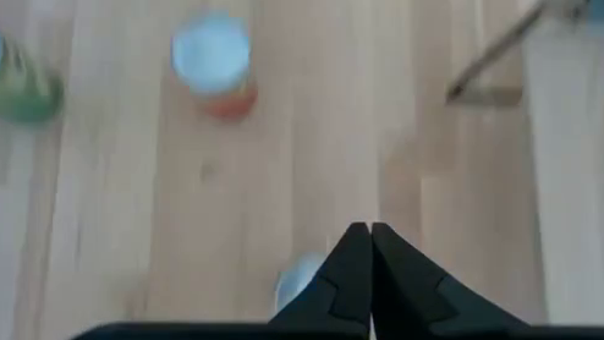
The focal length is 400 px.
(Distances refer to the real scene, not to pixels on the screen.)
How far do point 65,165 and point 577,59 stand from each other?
18.99 inches

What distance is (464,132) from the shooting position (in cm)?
44.8

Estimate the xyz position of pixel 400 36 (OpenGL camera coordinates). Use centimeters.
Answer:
(11.7, 15.8, -46.6)

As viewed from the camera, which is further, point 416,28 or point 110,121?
point 416,28

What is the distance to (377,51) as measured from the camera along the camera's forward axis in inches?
18.11

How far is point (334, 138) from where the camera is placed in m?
0.437

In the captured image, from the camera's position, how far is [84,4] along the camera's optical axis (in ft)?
1.466

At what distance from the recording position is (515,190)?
44.0 cm

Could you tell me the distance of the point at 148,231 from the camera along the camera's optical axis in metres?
0.406

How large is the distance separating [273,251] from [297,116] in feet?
0.482

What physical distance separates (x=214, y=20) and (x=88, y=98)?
0.574 ft

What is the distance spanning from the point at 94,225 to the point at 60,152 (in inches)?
3.30

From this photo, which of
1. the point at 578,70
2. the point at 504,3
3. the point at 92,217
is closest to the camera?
the point at 578,70

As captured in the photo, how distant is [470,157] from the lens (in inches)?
17.46

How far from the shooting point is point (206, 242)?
1.337 feet

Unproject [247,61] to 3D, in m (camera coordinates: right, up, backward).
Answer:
(-0.046, 0.092, -0.345)

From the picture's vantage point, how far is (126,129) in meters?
0.424

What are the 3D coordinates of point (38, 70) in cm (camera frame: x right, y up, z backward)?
(-24.5, 9.3, -38.4)

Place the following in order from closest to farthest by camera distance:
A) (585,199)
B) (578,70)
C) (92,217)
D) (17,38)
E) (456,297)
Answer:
1. (456,297)
2. (585,199)
3. (578,70)
4. (92,217)
5. (17,38)

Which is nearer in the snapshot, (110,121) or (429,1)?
(110,121)

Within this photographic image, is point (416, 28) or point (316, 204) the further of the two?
point (416, 28)

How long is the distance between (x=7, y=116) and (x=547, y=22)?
48.9 centimetres

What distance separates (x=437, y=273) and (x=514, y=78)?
47.4cm
